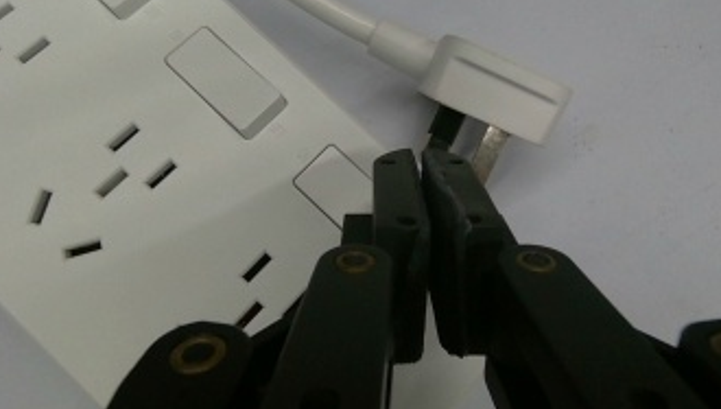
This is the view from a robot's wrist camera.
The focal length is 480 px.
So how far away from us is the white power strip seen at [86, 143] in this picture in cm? 11.3
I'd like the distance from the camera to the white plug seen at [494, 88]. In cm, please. 11.1
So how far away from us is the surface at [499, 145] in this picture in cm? 12.7
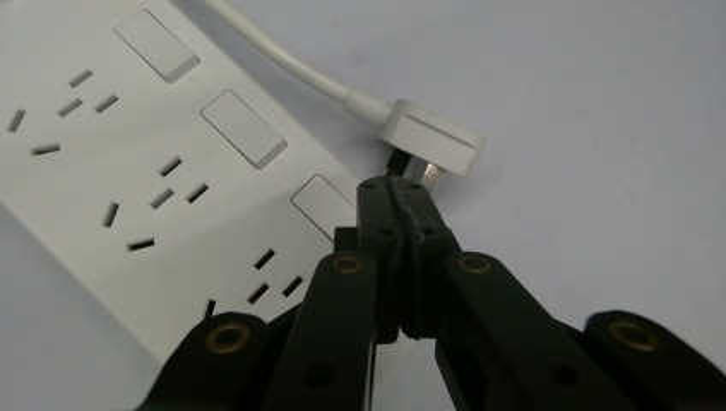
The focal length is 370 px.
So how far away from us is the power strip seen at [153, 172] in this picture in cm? 12.2
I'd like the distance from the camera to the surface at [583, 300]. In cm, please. 15.9
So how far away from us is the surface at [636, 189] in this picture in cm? 17.5
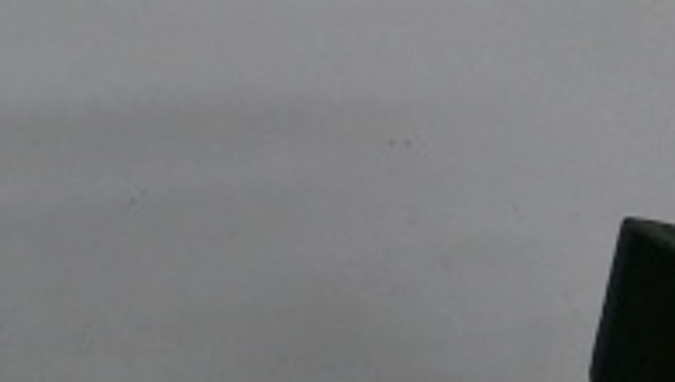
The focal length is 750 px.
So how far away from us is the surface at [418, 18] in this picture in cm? 15.8
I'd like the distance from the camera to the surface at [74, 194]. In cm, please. 11.4
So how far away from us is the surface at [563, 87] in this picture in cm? 16.3
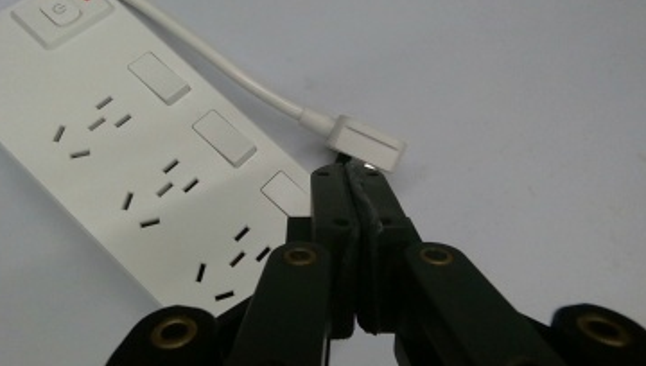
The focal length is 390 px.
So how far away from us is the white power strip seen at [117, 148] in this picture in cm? 17.1
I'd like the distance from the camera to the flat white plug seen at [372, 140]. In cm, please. 18.2
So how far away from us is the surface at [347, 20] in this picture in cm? 24.6
